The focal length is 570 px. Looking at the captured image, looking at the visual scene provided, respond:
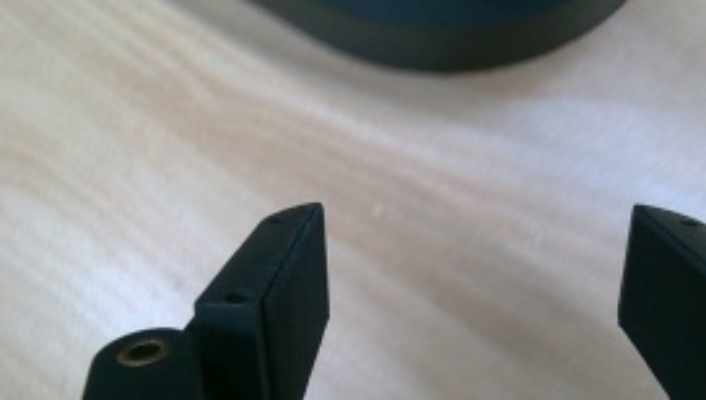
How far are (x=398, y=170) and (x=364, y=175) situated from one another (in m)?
0.010

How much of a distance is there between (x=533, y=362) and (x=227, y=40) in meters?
0.134

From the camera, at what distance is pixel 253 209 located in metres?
0.172

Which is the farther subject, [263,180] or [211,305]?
[263,180]

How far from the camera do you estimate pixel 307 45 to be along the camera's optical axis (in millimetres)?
179

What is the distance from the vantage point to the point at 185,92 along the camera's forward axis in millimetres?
184

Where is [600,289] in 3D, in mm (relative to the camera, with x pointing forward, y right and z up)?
(147, 68, -25)

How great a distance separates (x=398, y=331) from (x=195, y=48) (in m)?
0.108

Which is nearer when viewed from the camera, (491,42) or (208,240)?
(491,42)

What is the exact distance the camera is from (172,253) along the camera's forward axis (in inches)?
6.85

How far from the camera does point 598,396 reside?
0.464ft

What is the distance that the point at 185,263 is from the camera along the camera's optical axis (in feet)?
0.566

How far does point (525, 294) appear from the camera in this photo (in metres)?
0.151

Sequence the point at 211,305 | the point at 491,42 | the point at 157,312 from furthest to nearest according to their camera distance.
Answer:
1. the point at 157,312
2. the point at 491,42
3. the point at 211,305

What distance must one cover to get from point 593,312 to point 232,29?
138 mm

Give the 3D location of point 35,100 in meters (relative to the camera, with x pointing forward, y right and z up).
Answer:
(0.194, -0.099, 0.031)

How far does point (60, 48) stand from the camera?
196 mm

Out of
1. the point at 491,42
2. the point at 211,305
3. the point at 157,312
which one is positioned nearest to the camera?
the point at 211,305

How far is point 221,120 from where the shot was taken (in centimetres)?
18.0

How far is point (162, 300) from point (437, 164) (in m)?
0.089

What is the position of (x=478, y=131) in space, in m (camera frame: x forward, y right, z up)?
(0.163, 0.037, 0.020)

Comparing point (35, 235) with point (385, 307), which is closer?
point (385, 307)

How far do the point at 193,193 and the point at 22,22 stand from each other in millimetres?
85
